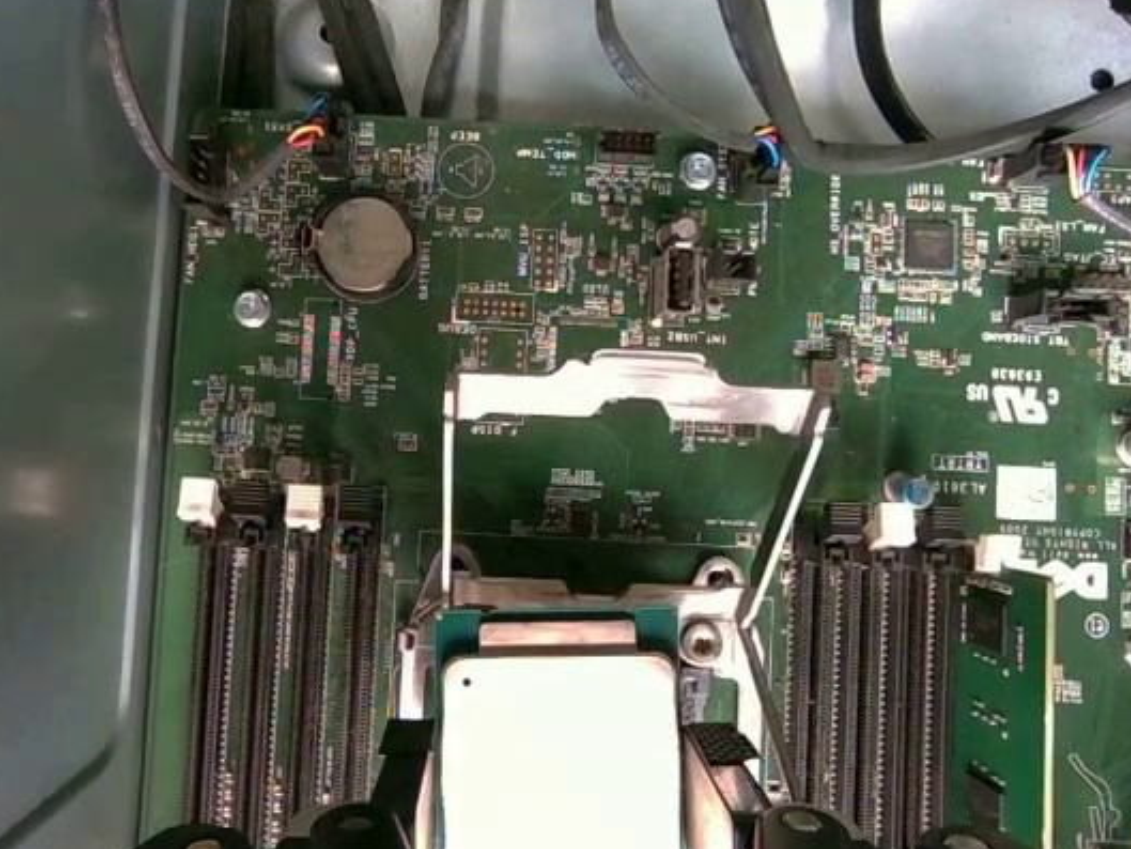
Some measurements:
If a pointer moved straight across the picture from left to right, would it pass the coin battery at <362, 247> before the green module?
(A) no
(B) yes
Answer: B
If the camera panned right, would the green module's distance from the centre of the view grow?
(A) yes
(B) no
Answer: B
